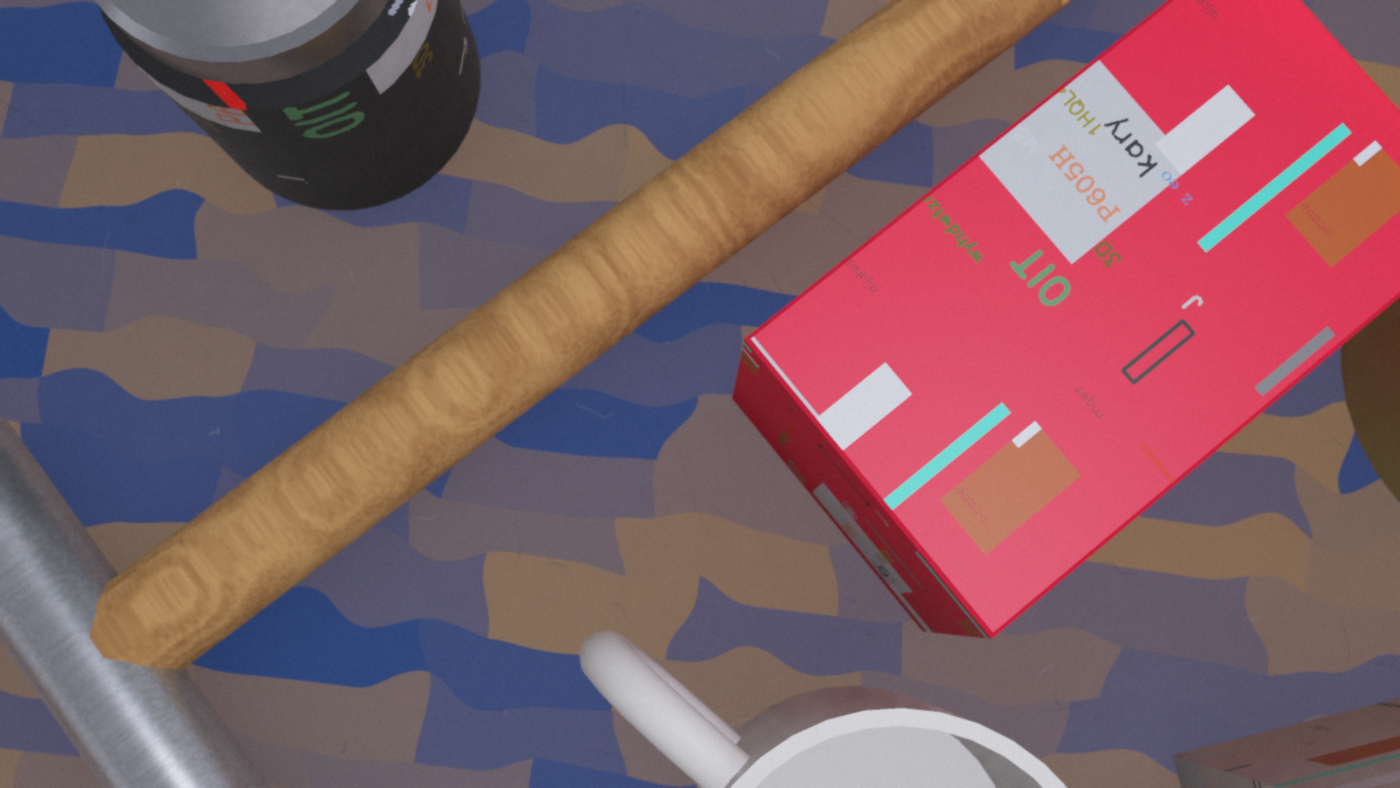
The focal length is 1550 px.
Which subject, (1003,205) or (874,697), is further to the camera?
(874,697)

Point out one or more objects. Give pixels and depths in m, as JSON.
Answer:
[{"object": "box", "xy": [1087, 307], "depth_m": 0.275}]

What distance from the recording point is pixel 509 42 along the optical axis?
1.198 ft

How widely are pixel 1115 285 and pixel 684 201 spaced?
9.9 centimetres

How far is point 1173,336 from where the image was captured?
27.4 cm

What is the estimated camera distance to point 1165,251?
27.6 centimetres

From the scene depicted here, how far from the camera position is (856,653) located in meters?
0.346

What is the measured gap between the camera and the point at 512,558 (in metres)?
0.349

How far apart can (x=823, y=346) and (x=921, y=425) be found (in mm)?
22

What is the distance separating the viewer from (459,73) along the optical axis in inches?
13.03

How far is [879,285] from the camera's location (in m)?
0.275

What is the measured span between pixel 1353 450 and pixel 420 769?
222 mm

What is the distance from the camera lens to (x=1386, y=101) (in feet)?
0.920

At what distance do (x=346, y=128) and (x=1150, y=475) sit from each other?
16.4 centimetres

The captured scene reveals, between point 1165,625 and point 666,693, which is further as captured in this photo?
point 1165,625

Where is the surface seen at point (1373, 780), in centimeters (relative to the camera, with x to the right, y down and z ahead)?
(11.6, 6.7, 26.8)

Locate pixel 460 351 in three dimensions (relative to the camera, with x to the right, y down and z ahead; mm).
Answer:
(-51, -9, 330)

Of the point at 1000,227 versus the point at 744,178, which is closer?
the point at 1000,227
